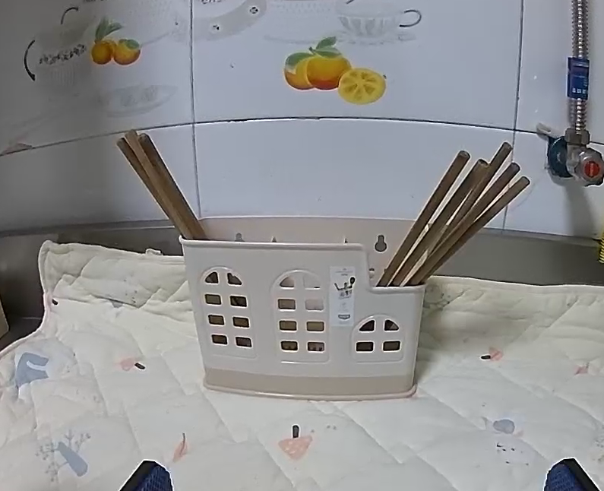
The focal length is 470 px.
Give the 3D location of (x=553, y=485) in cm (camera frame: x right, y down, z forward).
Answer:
(6.2, 5.7, 9.2)

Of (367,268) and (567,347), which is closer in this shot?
(367,268)

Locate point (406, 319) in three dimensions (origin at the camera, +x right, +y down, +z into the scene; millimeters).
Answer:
(84, 59, 365)

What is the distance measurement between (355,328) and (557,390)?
20.9cm

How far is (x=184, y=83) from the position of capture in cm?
47.6

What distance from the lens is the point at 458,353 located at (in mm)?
443

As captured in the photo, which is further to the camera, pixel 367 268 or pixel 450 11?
pixel 450 11

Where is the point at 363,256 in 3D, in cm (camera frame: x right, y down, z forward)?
(4.5, 0.8, 34.2)

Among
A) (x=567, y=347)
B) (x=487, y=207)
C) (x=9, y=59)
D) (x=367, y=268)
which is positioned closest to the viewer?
(x=487, y=207)

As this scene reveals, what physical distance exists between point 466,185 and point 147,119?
0.363 metres

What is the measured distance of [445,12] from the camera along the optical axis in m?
0.407

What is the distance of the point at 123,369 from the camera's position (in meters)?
0.439

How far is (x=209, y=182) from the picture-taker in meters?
0.509

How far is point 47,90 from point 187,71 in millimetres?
192

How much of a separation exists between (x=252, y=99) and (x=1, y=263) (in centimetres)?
41.3

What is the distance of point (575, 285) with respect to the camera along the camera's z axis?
0.442 meters

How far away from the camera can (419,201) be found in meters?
0.479

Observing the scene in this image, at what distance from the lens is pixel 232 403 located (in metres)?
0.389

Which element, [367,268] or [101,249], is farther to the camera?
[101,249]

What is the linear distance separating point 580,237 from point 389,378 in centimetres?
27.3

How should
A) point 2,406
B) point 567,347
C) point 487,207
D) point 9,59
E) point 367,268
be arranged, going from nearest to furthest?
1. point 487,207
2. point 367,268
3. point 2,406
4. point 567,347
5. point 9,59

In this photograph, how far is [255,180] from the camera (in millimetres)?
501

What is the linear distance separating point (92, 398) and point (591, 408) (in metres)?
0.467
